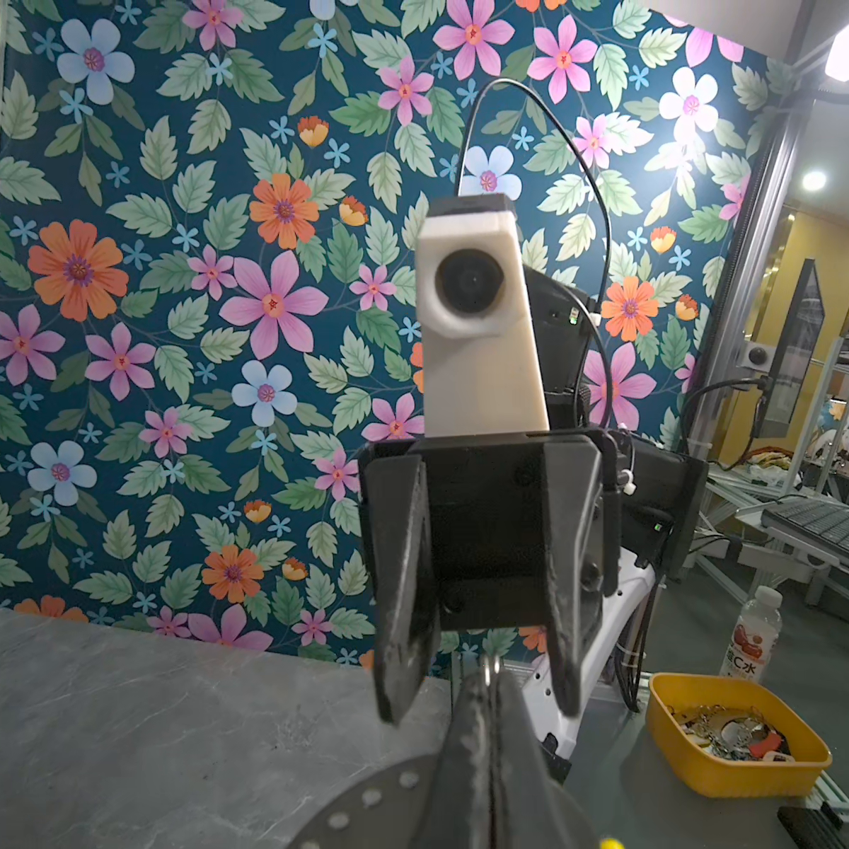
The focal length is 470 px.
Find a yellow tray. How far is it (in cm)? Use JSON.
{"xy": [722, 780], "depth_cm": 62.3}
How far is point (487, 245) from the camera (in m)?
0.158
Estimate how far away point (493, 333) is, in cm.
17.8
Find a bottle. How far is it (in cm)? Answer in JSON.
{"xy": [759, 617], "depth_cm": 84.3}
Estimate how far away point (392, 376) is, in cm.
70.4
